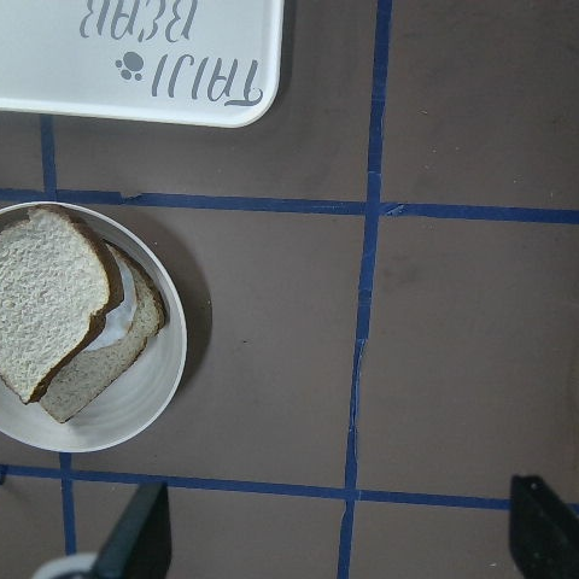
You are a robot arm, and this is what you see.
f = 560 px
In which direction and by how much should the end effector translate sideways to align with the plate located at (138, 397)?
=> 14.0 cm left
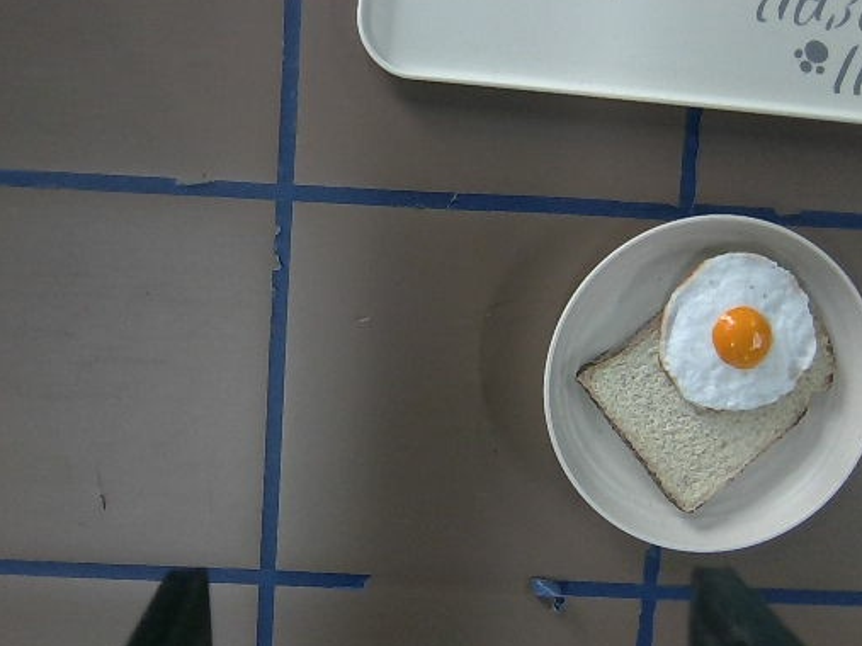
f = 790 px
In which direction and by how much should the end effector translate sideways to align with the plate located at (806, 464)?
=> 24.6 cm right
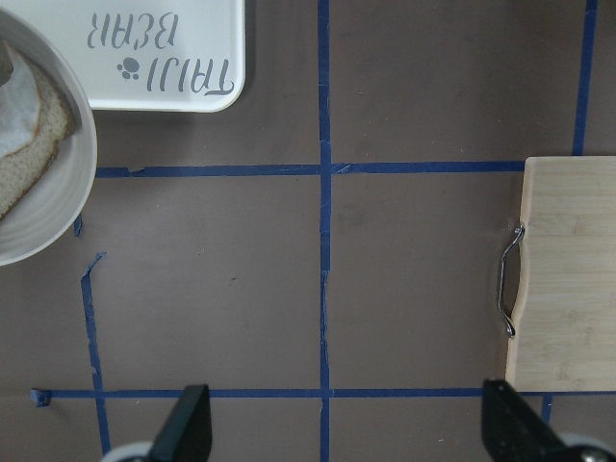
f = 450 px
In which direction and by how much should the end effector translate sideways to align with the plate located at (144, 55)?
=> 16.4 cm left
